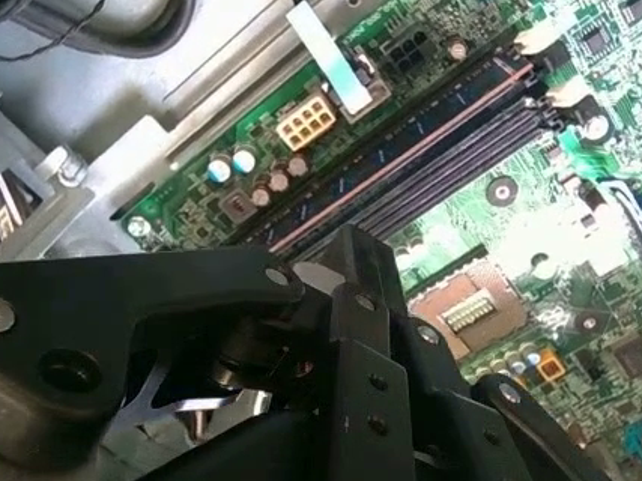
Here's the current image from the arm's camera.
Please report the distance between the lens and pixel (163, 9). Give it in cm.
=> 21 cm from the camera.
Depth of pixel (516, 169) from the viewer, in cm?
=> Estimated at 22 cm.
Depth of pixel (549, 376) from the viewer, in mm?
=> Pixel (549, 376) sits about 254 mm away.
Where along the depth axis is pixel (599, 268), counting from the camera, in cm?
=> 24 cm or so.
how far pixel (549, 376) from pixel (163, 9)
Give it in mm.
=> Estimated: 212 mm.
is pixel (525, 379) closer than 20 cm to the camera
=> no
